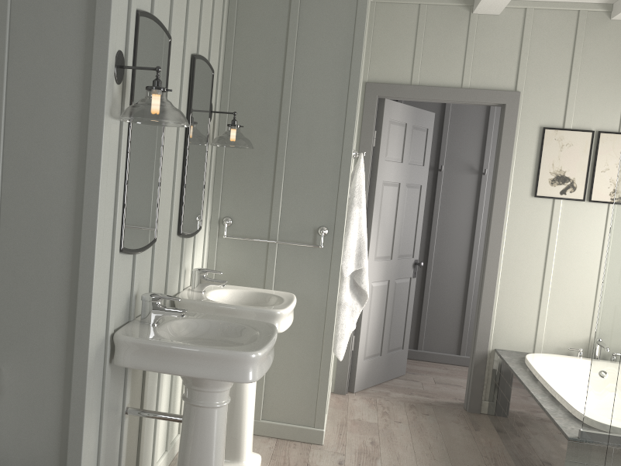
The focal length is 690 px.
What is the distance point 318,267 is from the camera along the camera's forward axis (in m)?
3.88

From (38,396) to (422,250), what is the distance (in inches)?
173

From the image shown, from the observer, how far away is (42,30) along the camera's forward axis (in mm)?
2107

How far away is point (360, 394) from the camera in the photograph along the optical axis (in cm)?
500

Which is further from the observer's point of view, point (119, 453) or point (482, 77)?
point (482, 77)

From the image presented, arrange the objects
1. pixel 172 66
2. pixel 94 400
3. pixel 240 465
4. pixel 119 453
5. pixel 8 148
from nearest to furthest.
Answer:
pixel 8 148, pixel 94 400, pixel 119 453, pixel 172 66, pixel 240 465

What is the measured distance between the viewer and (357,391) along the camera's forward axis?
5.03m

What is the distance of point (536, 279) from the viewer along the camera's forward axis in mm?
4810

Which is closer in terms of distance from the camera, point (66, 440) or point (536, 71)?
point (66, 440)

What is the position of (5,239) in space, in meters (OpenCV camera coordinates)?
(-1.00, 0.02, 2.16)

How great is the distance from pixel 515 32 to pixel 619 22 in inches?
24.5

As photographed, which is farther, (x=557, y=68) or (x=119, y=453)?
(x=557, y=68)

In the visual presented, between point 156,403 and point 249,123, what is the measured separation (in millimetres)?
1636

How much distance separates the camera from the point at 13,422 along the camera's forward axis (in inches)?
86.8

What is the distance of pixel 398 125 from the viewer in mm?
5044

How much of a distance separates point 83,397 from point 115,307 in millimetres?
339

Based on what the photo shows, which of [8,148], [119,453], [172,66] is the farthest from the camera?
[172,66]

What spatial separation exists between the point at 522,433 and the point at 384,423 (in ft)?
2.82

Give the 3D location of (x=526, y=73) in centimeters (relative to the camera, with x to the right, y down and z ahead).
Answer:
(140, -105, 472)

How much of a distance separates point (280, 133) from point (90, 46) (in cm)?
180

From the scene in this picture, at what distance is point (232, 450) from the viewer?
334 centimetres

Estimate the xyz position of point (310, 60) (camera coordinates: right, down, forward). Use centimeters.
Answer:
(0, -94, 380)

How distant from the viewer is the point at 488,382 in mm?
4879
